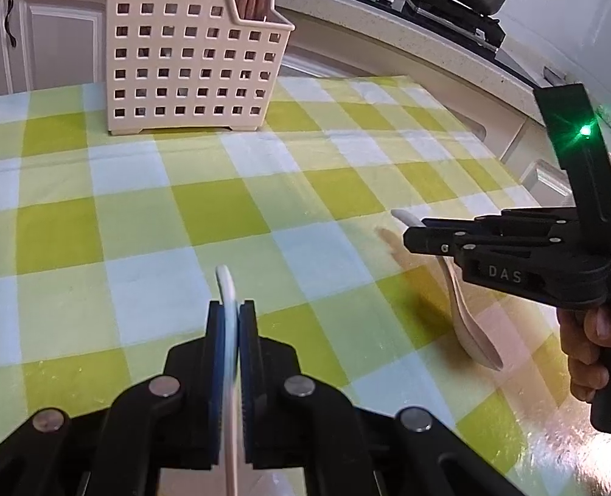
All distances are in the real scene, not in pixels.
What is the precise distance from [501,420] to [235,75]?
1.086 feet

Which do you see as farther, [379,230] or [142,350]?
[379,230]

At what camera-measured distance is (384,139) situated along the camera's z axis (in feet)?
1.322

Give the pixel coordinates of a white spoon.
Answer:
(232,406)

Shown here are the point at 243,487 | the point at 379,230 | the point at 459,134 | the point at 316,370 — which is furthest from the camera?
the point at 459,134

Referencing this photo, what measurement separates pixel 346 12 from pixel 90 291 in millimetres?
522

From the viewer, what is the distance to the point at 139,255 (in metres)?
0.213

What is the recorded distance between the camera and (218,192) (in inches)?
10.56

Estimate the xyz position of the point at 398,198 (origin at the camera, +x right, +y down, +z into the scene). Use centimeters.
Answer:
(8.7, -4.4, 33.7)

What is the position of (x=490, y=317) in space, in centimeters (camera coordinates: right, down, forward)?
(15.5, 5.8, 28.0)

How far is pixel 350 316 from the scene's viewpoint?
0.237 m

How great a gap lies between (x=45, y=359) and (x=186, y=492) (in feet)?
0.319

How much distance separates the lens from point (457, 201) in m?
0.372

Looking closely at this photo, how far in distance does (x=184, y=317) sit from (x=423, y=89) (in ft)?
1.809

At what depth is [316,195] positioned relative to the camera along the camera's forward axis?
0.301 meters

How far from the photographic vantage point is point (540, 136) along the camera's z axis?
0.588m

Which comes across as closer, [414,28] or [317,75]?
[414,28]

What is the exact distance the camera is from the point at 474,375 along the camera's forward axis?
23.8cm
